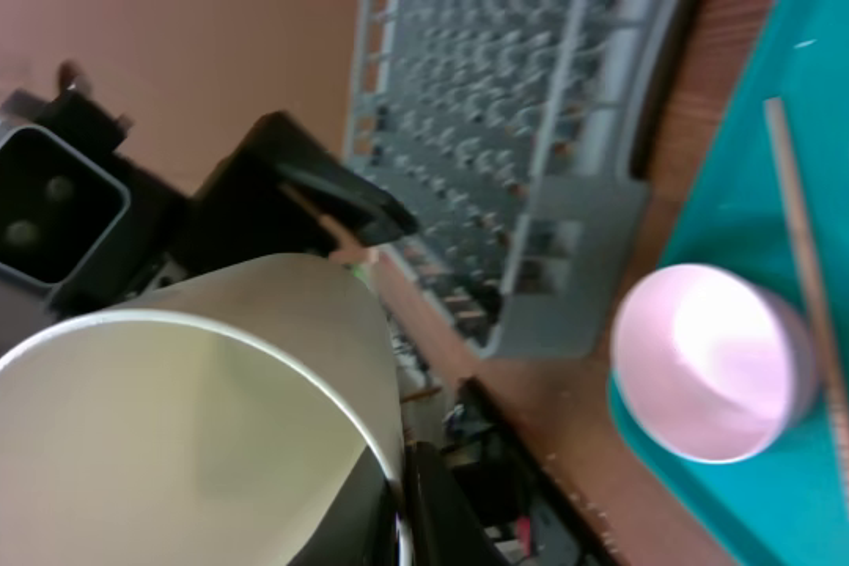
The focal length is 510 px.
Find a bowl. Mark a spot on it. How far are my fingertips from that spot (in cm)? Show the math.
Where the fingertips would meet: at (398, 468), depth ~ 9.5 cm
Bowl: at (716, 379), depth ~ 34.1 cm
Ahead = object depth - fingertip depth = 34.1 - 9.5 = 24.6 cm
Right of the fingertips ~ 21.3 cm
Down from the fingertips ~ 3.2 cm
Straight-line distance = sqrt(ahead**2 + right**2 + down**2) = sqrt(24.6**2 + 21.3**2 + 3.2**2) = 32.7 cm
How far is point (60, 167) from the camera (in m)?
0.159
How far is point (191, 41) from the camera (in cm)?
77.1
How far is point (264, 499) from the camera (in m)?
0.133
